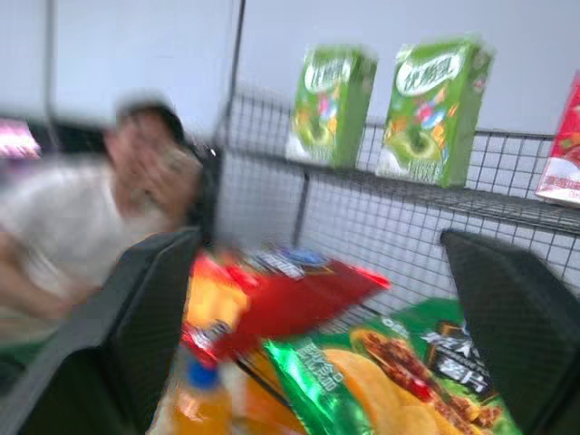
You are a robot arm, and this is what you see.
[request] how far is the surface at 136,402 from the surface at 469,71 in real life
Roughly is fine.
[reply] About 29 cm apart.
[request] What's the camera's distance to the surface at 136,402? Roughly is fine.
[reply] 6 cm.
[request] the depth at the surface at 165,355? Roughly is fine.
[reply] Estimated at 7 cm.
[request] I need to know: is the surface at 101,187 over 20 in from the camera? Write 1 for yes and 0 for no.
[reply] 1
